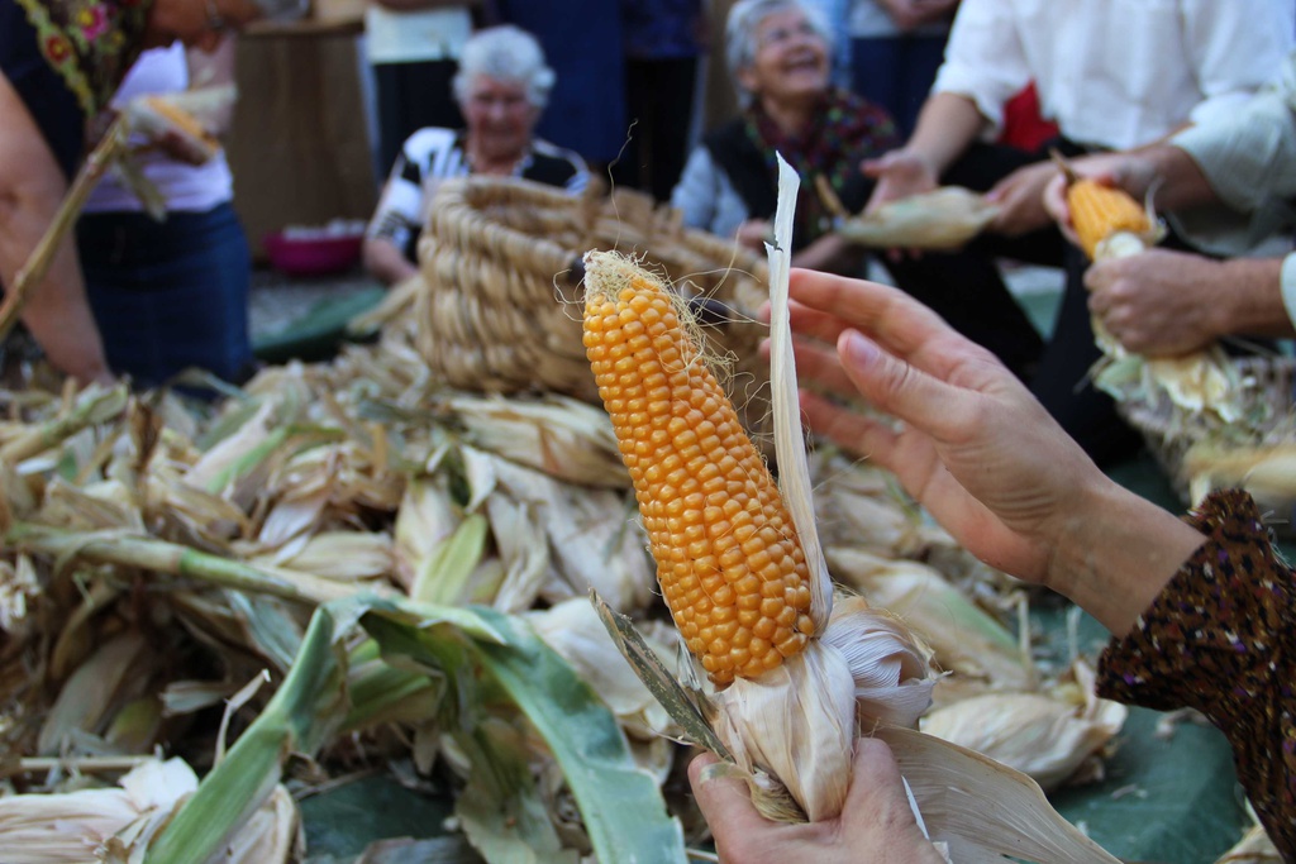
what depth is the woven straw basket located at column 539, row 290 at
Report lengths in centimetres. 160.9 cm
